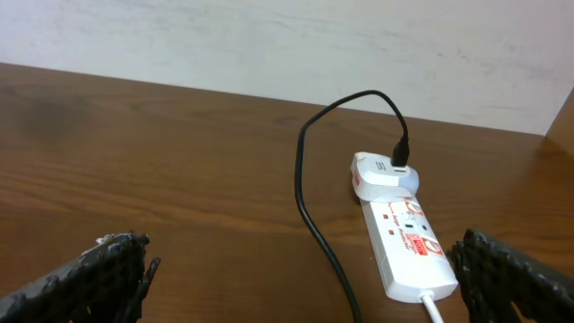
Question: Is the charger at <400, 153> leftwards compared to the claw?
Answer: No.

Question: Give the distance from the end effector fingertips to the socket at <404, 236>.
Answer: 23.4 cm.

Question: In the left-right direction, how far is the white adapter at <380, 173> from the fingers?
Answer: 9.2 cm to the right.

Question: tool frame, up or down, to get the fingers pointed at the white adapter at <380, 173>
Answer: Down.

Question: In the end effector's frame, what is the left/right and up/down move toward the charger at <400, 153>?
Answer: 11.6 cm to the right and 7.8 cm down.

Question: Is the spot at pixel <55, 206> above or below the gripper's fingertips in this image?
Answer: Above.

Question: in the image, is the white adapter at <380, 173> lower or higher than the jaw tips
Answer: Higher.

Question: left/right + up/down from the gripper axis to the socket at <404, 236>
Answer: 10.4 cm to the right and 13.0 cm down.

